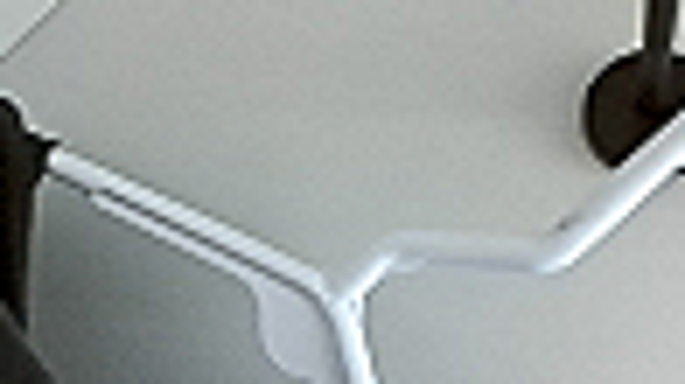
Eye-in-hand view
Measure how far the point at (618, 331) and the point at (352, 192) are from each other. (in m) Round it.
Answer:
~0.10 meters.
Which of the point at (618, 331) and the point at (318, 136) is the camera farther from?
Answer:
The point at (318, 136).
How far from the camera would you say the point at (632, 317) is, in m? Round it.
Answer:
~0.17 meters.
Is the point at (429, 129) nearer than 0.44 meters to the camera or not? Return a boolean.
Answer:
True
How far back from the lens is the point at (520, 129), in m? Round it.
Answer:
~0.20 meters.
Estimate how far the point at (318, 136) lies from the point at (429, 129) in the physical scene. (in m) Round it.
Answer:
~0.04 meters.
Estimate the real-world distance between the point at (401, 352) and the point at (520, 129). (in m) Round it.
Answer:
~0.08 meters.
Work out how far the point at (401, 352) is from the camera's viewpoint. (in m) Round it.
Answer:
~0.20 meters.
